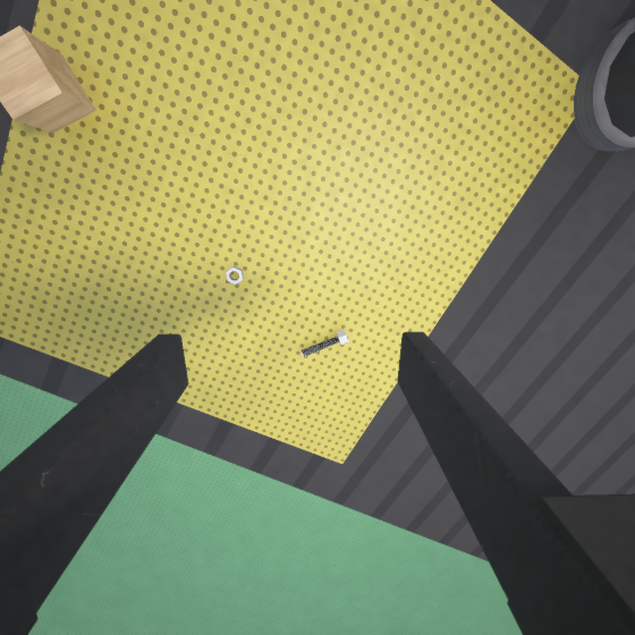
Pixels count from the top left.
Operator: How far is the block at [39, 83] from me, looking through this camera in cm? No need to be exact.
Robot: 19 cm
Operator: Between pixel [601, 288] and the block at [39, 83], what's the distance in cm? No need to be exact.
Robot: 48 cm
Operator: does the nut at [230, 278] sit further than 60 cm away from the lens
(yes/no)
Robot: No
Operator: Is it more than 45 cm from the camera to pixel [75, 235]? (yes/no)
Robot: No
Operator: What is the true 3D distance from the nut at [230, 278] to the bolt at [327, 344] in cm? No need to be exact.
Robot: 10 cm
